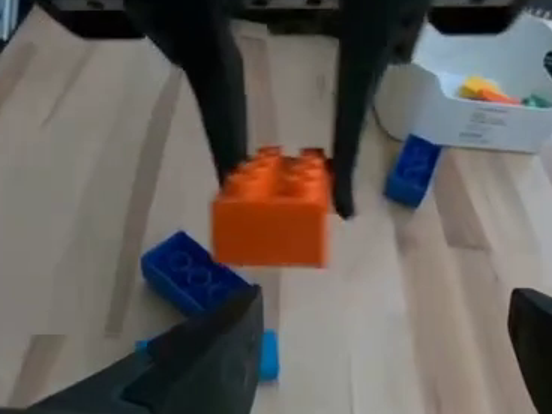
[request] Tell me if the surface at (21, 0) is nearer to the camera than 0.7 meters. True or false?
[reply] True
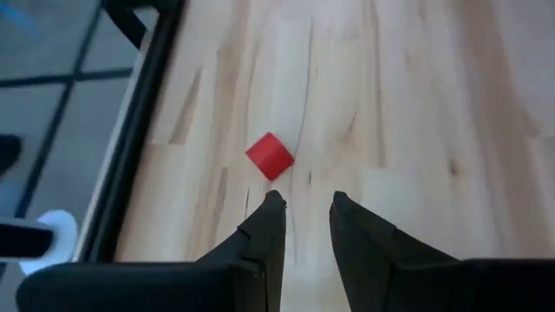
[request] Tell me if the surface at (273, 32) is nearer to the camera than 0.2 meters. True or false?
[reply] False
